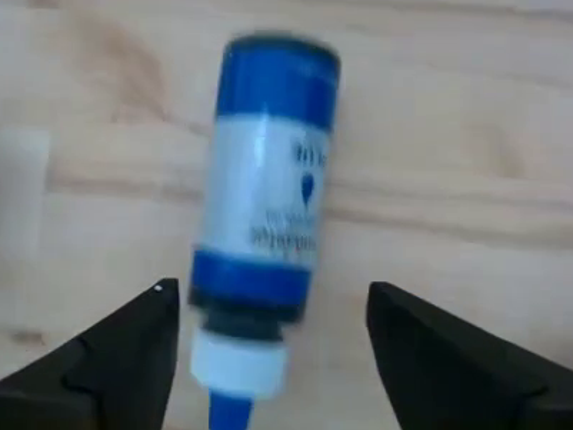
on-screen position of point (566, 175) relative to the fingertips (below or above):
above
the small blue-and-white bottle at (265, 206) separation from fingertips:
0.02 m
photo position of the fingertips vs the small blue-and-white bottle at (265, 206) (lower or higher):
lower
